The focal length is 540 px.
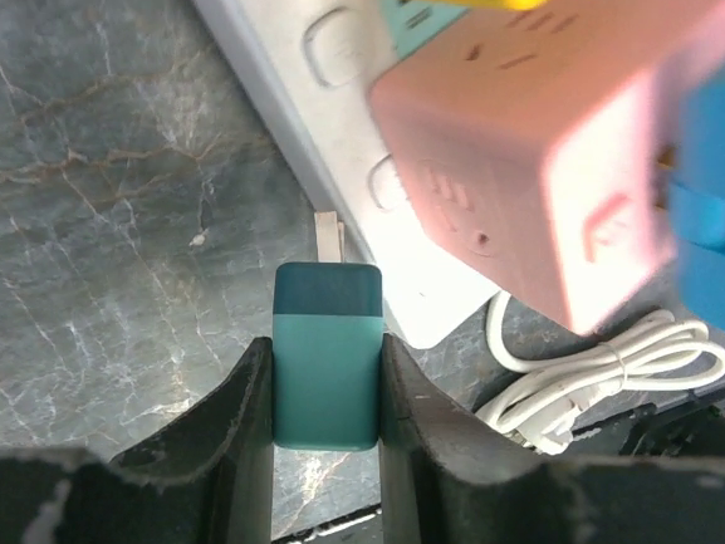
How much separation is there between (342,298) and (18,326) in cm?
9.5

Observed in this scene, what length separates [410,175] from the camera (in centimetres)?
15.1

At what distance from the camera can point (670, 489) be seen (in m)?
0.034

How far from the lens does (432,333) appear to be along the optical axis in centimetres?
20.0

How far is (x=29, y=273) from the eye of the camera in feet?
0.469

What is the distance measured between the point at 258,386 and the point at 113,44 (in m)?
0.091

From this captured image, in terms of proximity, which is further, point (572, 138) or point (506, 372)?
point (506, 372)

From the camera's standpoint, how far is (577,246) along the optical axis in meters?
0.117

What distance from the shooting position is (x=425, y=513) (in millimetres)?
59

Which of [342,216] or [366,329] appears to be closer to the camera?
[366,329]

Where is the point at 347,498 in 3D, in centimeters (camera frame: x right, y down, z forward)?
(-0.8, 11.5, 27.3)

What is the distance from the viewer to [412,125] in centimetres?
13.2

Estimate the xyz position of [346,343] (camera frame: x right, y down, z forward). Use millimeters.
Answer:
(-4, 16, 125)

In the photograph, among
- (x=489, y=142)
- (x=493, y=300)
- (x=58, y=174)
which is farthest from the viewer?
(x=493, y=300)

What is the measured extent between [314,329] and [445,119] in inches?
2.17

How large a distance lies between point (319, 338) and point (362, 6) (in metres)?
0.080

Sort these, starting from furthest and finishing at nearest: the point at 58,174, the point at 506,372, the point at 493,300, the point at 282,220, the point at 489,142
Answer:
1. the point at 506,372
2. the point at 493,300
3. the point at 282,220
4. the point at 58,174
5. the point at 489,142

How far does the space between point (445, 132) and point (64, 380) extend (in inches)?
5.25

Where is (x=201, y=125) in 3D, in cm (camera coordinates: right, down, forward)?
(-4.5, -4.1, 15.1)

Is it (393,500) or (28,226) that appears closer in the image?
(393,500)

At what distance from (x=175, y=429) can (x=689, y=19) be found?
119 millimetres

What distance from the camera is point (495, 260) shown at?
0.141 metres

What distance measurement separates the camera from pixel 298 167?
162 millimetres
